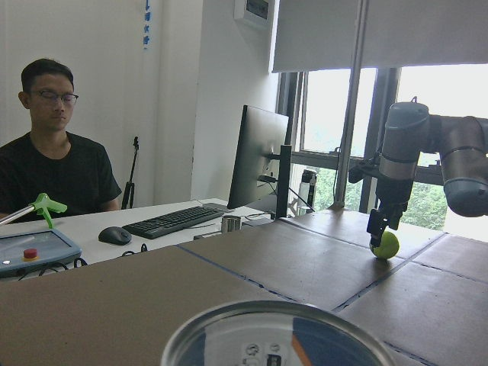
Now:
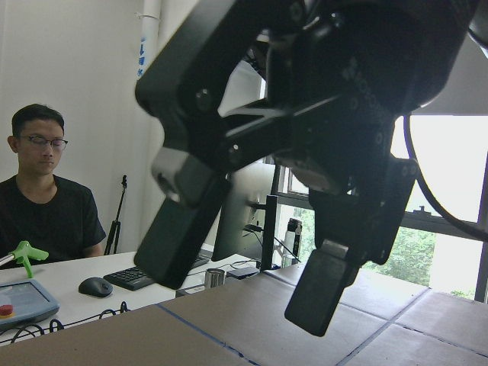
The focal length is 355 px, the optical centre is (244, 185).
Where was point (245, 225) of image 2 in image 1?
[259, 175]
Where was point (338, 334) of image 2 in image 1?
[356, 270]
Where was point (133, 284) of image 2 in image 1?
[151, 233]
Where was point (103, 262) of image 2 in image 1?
[120, 215]
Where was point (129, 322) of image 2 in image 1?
[150, 259]
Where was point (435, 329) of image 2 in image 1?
[453, 266]
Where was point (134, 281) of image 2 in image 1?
[152, 231]
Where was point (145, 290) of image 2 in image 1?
[163, 238]
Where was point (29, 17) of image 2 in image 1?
out of view
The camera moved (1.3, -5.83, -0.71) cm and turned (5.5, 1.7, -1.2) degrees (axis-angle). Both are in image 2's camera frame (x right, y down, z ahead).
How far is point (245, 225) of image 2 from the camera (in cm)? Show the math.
In image 1: (259, 175)
Lens distortion: small
Corrected for the turn = (259, 175) rotated by (-5.5, -1.7, 1.2) degrees = (248, 209)
Disparity in y = 209 − 225 = -16 px
Pixels from centre = 209 − 185 = 24 px
Depth = (focal length × move down − pixels from centre × move ahead) ÷ disparity = (355 × (-5.83) − 24 × (-0.71)) ÷ (-16) = (-2069.65 − (-17.04)) ÷ (-16) = -2052.61 ÷ (-16) = 128.3 cm
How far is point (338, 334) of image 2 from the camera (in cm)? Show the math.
In image 1: (356, 270)
Lens distortion: small
Corrected for the turn = (356, 270) rotated by (-5.5, -1.7, 1.2) degrees = (345, 308)
Disparity in y = 308 − 334 = -26 px
Pixels from centre = 308 − 185 = 123 px
Depth = (focal length × move down − pixels from centre × move ahead) ÷ disparity = (355 × (-5.83) − 123 × (-0.71)) ÷ (-26) = (-2069.65 − (-87.33)) ÷ (-26) = -1982.32 ÷ (-26) = 76.2 cm
